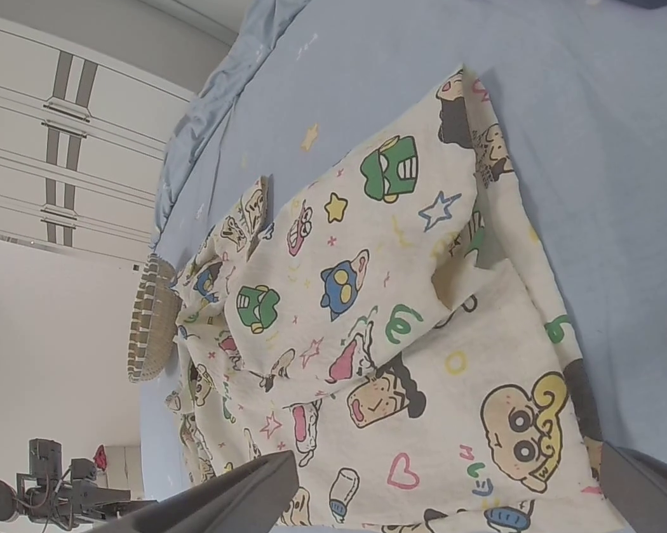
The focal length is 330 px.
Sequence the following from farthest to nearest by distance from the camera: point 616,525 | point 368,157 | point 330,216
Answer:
point 330,216 > point 368,157 > point 616,525

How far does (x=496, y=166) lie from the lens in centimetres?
15.4

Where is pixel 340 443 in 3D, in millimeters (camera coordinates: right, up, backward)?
(-1, -118, -207)

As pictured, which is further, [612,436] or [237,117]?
[237,117]

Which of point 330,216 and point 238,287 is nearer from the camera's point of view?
point 330,216

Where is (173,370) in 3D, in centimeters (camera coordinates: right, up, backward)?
(-33.5, -20.0, -65.8)

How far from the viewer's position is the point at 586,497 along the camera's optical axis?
78mm

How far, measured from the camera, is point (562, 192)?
0.404 ft

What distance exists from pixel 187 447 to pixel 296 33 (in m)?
0.70

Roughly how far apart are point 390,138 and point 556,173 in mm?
109

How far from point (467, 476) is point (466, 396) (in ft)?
0.13

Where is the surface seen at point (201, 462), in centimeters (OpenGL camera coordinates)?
(-18.9, -24.9, -40.1)

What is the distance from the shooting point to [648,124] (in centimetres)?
9.4

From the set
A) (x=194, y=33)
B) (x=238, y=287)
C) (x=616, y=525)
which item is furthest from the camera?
(x=194, y=33)

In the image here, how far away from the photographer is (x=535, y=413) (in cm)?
10.4

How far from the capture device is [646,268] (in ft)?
0.28

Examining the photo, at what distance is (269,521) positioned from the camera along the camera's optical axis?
0.07 metres

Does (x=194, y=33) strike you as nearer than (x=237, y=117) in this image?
No

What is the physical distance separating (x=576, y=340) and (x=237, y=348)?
317 mm

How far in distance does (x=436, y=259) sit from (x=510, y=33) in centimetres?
17.1

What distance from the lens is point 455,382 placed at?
146mm

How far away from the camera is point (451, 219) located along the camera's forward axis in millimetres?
153

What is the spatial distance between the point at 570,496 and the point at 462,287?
0.10m
